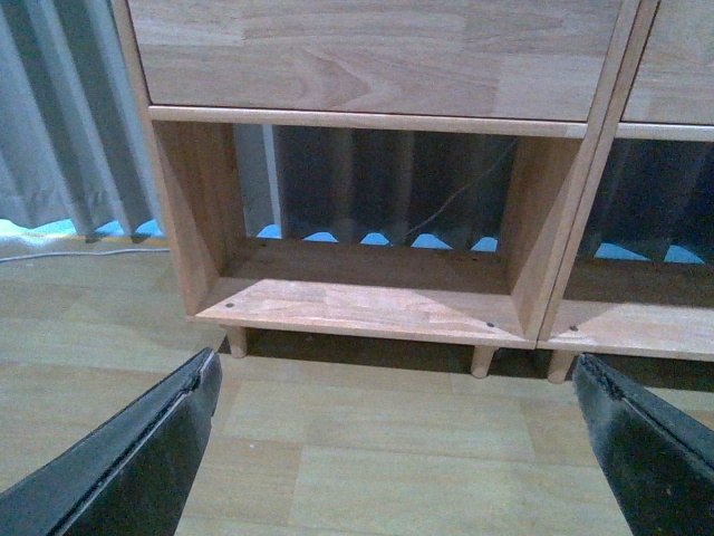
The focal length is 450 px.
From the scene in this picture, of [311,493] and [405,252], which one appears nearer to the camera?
[311,493]

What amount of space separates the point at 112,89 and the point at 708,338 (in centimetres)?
130.5

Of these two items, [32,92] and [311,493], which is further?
[32,92]

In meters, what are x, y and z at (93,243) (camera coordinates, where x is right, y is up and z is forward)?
(-0.720, 0.083, 1.209)

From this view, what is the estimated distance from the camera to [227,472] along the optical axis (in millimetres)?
678

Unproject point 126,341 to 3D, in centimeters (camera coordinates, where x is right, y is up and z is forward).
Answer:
(-47.0, -13.6, 90.5)

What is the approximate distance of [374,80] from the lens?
1.757 feet

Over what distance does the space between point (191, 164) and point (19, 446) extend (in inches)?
20.59

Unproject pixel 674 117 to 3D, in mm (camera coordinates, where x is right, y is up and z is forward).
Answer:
(382, 188, 530)

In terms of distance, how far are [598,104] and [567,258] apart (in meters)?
0.220

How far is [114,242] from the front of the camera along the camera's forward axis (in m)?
1.218

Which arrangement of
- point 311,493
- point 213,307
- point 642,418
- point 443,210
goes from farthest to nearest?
point 443,210 > point 213,307 > point 311,493 > point 642,418

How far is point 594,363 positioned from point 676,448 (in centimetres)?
2.6

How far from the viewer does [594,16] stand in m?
0.480

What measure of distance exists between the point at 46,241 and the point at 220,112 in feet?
3.058

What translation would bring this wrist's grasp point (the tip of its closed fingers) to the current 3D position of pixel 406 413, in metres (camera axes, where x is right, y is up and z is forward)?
(0.079, -0.222, 0.676)

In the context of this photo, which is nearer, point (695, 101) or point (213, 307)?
point (695, 101)

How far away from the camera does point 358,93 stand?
1.786 feet

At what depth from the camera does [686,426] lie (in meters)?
0.076

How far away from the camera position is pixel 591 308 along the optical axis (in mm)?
821

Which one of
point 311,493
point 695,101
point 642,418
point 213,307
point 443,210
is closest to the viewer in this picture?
point 642,418

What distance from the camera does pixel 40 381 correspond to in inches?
31.89

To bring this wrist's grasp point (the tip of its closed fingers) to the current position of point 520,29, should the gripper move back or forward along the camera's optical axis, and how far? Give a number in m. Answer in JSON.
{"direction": "forward", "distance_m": 0.391}

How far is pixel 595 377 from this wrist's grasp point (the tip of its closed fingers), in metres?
0.043

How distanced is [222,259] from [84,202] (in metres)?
0.542

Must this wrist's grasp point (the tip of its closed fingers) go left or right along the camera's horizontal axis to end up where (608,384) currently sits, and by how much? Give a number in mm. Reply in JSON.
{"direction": "right", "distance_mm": 43}

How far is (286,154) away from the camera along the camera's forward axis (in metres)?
0.986
